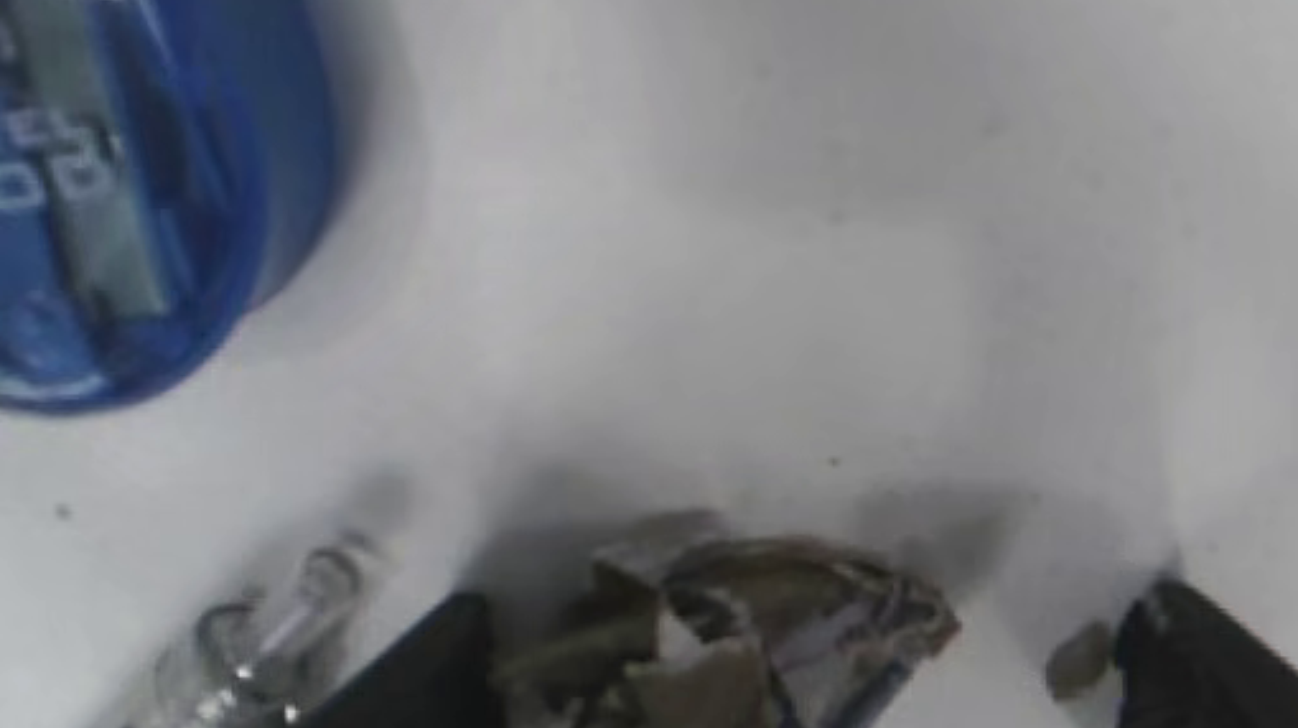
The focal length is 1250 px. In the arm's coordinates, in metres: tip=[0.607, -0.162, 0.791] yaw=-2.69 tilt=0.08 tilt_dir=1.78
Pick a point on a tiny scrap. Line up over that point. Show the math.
Tiny scrap: pixel (1075, 660)
Where the gripper would land: (805, 626)
Gap right in the image ≈ 0.026 m
Gap up in the image ≈ -0.002 m
Image right, in the arm's axes = (cos(yaw), sin(yaw)) = (cos(-2.69), sin(-2.69)) = (-0.900, -0.436)
Image up, in the arm's axes = (-sin(yaw), cos(yaw)) = (0.436, -0.900)
Move = gap right × image right + gap up × image up = 0.026 × (-0.900, -0.436) + (-0.002) × (0.436, -0.900) = (-0.024, -0.010) m
Target = tip + move = (0.607, -0.162) + (-0.024, -0.010) = (0.583, -0.172) m
Length of the move = √((-0.024)² + (-0.010)²) = 0.026 m
Lined up before moving (within 0.02 m)? 0.026 ≥ 0.02, so no
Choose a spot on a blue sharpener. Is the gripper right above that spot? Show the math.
Blue sharpener: pixel (125, 108)
Where the gripper would land: (805, 626)
Gap right in the image ≈ -0.043 m
Gap up in the image ≈ 0.056 m
Image right, in the arm's axes = (cos(yaw), sin(yaw)) = (cos(-2.69), sin(-2.69)) = (-0.900, -0.436)
Image up, in the arm's axes = (-sin(yaw), cos(yaw)) = (0.436, -0.900)
Move = gap right × image right + gap up × image up = -0.043 × (-0.900, -0.436) + 0.056 × (0.436, -0.900) = (0.063, -0.032) m
Target = tip + move = (0.607, -0.162) + (0.063, -0.032) = (0.670, -0.194) m
Length of the move = √(0.063² + (-0.032)²) = 0.071 m
Lined up (within 0.02 m)? 0.071 ≥ 0.02, so no
